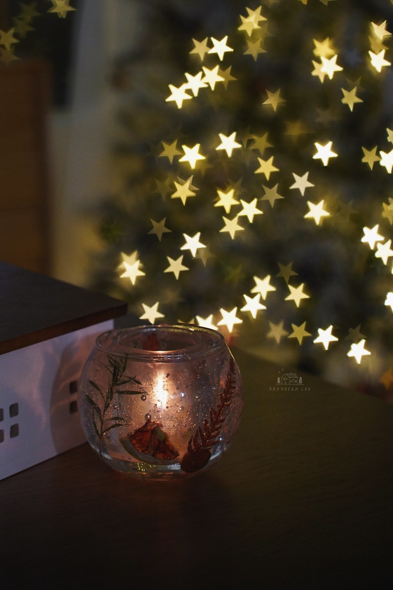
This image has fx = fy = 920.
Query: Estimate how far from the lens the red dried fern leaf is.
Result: around 503 mm
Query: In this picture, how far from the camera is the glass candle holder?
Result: around 495 mm
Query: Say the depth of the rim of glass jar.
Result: around 501 mm
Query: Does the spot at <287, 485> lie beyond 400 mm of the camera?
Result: yes
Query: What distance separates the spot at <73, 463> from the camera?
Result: around 551 mm
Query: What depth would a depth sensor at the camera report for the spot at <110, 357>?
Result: around 509 mm
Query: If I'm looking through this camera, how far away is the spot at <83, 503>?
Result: around 504 mm
